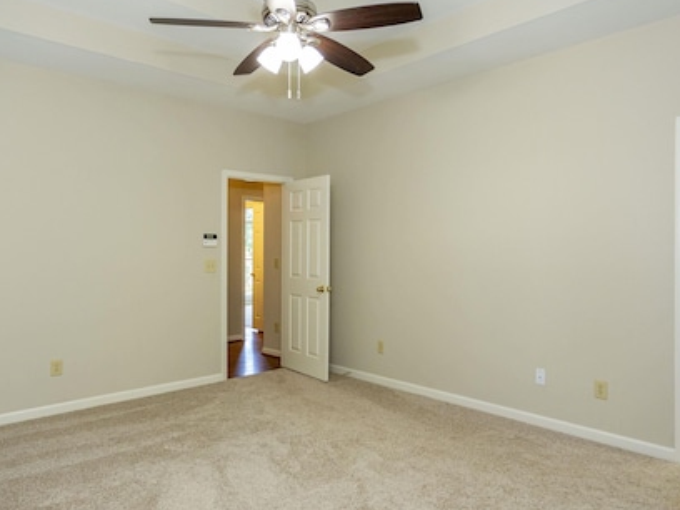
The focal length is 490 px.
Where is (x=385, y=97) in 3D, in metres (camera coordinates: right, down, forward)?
(0.42, -1.47, 4.57)

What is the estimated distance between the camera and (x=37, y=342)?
3.71 meters

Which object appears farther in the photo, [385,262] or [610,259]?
[385,262]

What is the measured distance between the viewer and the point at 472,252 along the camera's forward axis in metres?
3.99

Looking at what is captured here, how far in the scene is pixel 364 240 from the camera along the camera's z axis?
490 centimetres

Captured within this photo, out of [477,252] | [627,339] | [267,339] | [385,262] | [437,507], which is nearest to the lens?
[437,507]

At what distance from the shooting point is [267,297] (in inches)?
264

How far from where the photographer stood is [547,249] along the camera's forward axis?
3.55 m

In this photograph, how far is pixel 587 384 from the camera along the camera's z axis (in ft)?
11.1

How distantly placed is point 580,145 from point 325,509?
111 inches

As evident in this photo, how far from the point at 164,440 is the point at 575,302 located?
2.98 meters

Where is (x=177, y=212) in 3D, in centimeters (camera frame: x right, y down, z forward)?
(-151, -39, 449)

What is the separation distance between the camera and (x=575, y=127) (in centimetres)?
340

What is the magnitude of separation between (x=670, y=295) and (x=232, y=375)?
12.7ft

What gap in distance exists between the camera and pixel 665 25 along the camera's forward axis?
3017 mm

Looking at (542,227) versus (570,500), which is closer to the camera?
(570,500)

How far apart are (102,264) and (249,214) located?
6034 millimetres

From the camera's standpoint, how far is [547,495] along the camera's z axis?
8.46ft

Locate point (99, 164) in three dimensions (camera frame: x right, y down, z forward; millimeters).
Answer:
(-2010, -755, 4014)

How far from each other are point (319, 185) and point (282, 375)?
1974 millimetres

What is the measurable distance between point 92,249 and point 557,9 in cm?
377

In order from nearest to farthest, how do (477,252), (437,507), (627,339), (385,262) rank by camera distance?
(437,507) → (627,339) → (477,252) → (385,262)

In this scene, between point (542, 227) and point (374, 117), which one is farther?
point (374, 117)
